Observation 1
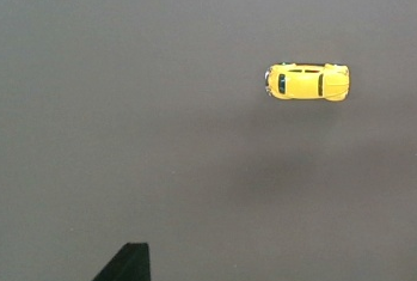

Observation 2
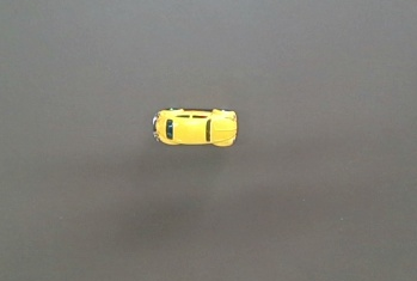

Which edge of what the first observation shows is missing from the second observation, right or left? left
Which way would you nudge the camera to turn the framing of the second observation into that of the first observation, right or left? left
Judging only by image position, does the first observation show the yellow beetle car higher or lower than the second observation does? higher
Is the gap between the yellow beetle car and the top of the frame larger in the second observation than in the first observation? yes
